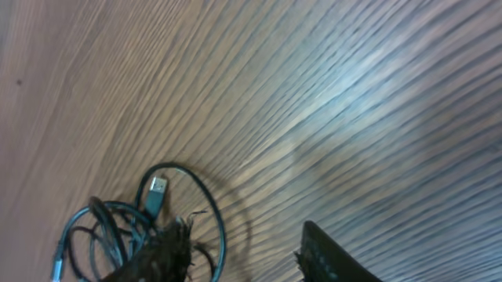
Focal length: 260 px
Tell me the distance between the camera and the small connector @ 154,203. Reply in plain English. 24.6 centimetres or so.
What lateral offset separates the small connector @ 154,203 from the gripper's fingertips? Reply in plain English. It's 9.3 centimetres to the left.
